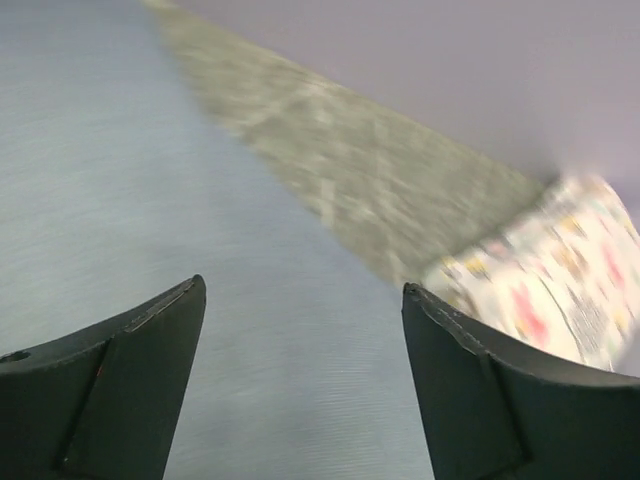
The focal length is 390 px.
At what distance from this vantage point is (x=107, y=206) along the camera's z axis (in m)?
0.412

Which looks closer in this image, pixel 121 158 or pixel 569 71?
pixel 121 158

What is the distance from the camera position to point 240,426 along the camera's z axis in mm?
418

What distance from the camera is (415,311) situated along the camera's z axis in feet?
0.431

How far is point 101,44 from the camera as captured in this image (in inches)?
17.80

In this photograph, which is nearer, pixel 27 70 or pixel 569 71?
pixel 27 70

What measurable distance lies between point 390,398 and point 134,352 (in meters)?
0.471

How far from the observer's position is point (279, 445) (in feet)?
1.414

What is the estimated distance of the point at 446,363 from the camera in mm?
100

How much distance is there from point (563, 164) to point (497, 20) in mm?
362

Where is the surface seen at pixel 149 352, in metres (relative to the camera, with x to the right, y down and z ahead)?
(-0.044, 0.029, 0.102)

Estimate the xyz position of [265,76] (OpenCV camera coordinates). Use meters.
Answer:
(-0.074, -0.233, 0.546)

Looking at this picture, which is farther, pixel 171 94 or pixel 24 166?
pixel 171 94

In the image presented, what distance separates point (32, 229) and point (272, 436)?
326mm

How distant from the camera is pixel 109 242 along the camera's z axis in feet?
1.328

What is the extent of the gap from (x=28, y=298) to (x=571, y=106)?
29.13 inches

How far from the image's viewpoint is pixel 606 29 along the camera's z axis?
1.536 ft

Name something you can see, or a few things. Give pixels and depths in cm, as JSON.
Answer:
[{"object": "pillowcase", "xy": [560, 275], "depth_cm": 57.3}]
